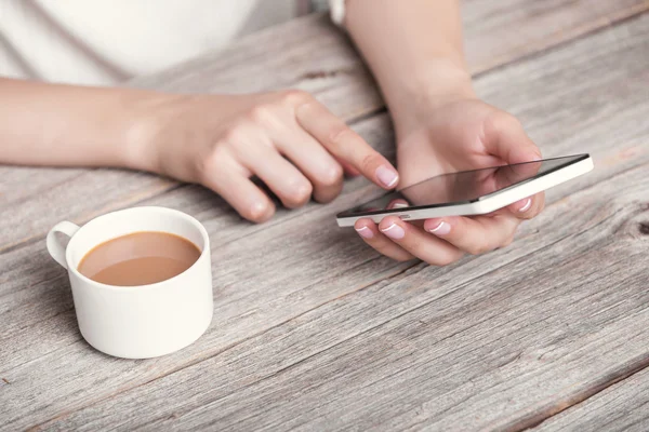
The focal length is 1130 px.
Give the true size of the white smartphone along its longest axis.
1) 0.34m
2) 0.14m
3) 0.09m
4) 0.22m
2)
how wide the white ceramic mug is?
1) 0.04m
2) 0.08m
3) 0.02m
2)
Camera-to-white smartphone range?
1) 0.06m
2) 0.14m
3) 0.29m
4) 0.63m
4)
